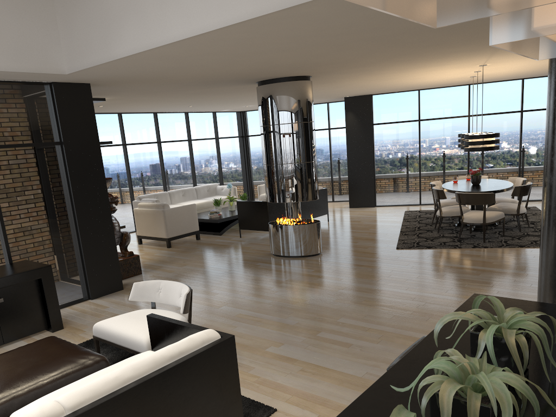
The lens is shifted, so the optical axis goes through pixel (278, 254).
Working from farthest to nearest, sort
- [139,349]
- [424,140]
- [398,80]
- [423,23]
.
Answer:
1. [424,140]
2. [398,80]
3. [139,349]
4. [423,23]

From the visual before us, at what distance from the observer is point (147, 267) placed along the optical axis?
785 centimetres

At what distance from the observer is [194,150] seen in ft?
41.6

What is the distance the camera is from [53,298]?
522 centimetres

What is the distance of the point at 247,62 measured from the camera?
5474 mm

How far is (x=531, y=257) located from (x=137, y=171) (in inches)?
338

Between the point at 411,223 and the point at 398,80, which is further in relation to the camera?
the point at 411,223

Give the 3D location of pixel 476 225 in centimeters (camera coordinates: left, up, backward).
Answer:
(-316, 47, -761)

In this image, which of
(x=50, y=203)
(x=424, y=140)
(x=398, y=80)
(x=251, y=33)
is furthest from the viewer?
(x=424, y=140)

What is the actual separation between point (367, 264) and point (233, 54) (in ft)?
11.3

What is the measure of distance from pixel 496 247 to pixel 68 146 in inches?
243

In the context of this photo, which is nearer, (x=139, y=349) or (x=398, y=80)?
(x=139, y=349)

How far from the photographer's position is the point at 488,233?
8138 millimetres

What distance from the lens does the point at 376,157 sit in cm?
1194

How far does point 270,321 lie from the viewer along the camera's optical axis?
5071 millimetres

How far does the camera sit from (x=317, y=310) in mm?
5275

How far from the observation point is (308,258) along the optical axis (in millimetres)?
7550

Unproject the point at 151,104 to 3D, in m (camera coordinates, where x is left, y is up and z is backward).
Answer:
(2.51, 2.98, -9.52)

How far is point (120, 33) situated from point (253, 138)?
9.60m

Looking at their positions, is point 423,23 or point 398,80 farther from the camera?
point 398,80

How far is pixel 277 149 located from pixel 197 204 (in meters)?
4.75

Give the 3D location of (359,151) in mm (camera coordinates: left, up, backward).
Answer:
(-2019, 2554, -11922)

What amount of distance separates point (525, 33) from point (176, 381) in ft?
7.05
